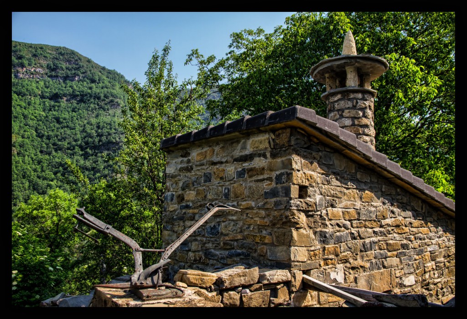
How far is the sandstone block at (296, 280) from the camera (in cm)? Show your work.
Endpoints: (296, 269), (295, 291)
Real size ≈ 22.4 cm
Apparent size = √((296 - 295)² + (291 - 269)²) = 22 px
Focal length ≈ 350 px
Depth = focal length · real size / apparent size = 350 · 22.4 / 22 = 356.4 cm
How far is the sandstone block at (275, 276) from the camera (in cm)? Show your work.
Endpoints: (259, 276), (291, 276)
Real size ≈ 32.3 cm
Apparent size = 291 - 259 = 32 px
Depth = focal length · real size / apparent size = 350 · 32.3 / 32 = 353.3 cm
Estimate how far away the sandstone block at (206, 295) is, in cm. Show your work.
Endpoints: (195, 292), (220, 296)
Real size ≈ 22.8 cm
Apparent size = √((220 - 195)² + (296 - 292)²) = 25 px
Depth = focal length · real size / apparent size = 350 · 22.8 / 25 = 319.2 cm
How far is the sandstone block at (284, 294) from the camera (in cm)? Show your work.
Endpoints: (283, 285), (283, 302)
Real size ≈ 16.9 cm
Apparent size = 302 - 285 = 17 px
Depth = focal length · real size / apparent size = 350 · 16.9 / 17 = 347.9 cm
